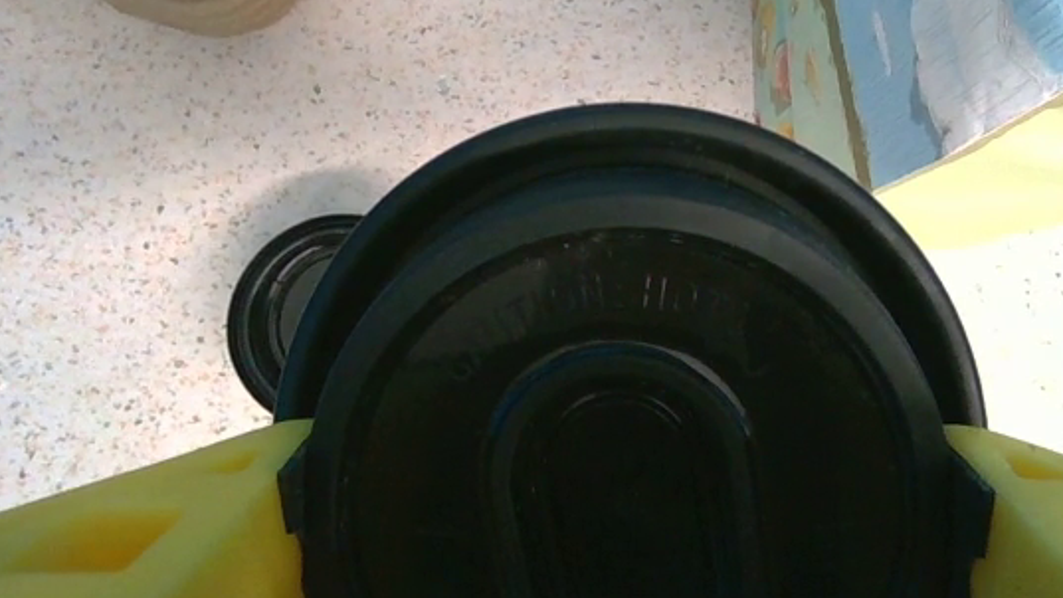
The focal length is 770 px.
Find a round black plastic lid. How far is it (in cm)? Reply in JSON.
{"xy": [276, 286], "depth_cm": 32.6}
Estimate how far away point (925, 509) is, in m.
0.08
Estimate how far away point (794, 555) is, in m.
0.08
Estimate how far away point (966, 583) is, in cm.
8.0
